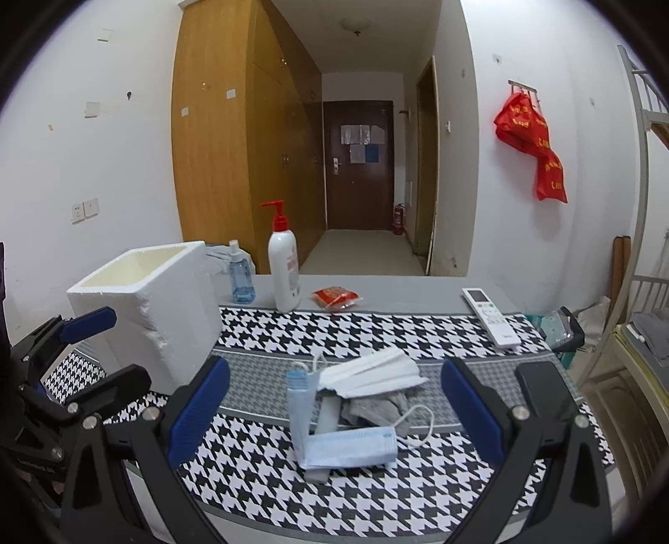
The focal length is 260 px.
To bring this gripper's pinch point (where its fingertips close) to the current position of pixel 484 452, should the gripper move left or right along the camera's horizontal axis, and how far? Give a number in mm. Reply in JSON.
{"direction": "right", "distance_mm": 49}

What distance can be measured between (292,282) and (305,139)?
2.58 m

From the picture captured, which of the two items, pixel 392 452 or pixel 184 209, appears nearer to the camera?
pixel 392 452

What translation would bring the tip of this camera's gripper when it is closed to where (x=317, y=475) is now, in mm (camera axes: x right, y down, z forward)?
(-17, 138, 59)

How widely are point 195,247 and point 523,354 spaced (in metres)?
0.53

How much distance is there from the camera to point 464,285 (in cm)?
53.8

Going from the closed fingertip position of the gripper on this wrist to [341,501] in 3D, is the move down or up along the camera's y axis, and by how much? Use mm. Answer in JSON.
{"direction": "down", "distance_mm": 157}

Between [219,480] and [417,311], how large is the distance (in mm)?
407

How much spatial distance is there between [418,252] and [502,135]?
77.83 inches

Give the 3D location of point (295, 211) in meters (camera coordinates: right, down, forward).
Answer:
(-0.368, -0.693, 2.328)

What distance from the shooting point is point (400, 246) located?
10.461 ft

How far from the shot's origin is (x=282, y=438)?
9.22 inches

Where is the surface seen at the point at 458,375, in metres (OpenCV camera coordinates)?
(0.050, 0.037, 0.091)

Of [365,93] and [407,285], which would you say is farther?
[365,93]

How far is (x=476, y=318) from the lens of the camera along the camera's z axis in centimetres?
41.9

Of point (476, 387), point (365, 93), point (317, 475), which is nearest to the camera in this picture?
point (476, 387)

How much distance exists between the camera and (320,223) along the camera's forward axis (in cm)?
352.0

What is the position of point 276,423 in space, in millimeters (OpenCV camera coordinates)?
(-66, 155, 253)

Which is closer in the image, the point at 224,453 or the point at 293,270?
the point at 224,453

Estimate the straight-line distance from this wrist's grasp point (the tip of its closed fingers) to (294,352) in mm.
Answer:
253

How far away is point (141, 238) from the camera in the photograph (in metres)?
1.16

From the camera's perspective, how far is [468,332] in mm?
385

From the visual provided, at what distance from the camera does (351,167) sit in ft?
11.59

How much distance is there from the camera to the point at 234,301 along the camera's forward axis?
50.7 centimetres

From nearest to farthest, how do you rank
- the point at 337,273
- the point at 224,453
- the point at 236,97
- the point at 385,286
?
1. the point at 224,453
2. the point at 385,286
3. the point at 236,97
4. the point at 337,273

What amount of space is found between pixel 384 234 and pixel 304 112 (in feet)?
6.70

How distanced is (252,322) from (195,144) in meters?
1.46
